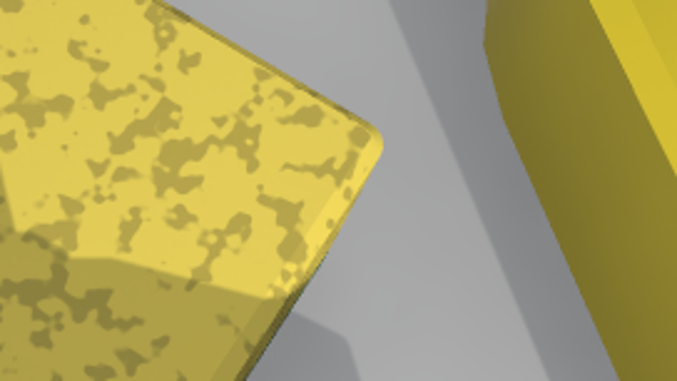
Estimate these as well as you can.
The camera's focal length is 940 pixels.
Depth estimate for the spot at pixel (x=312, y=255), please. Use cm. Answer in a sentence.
The spot at pixel (x=312, y=255) has a depth from the camera of 10.5 cm.

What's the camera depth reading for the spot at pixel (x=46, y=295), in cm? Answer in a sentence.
Seen from the camera, the spot at pixel (x=46, y=295) lies at a depth of 9.5 cm.

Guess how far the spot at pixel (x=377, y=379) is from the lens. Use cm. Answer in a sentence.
The range from the camera to the spot at pixel (x=377, y=379) is 13.9 cm.

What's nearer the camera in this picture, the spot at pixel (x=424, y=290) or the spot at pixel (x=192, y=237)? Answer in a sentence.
Of the spot at pixel (x=424, y=290) and the spot at pixel (x=192, y=237), nearest the camera position is the spot at pixel (x=192, y=237).

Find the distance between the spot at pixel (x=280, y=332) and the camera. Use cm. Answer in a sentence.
The camera's distance to the spot at pixel (x=280, y=332) comes out to 13.9 cm.

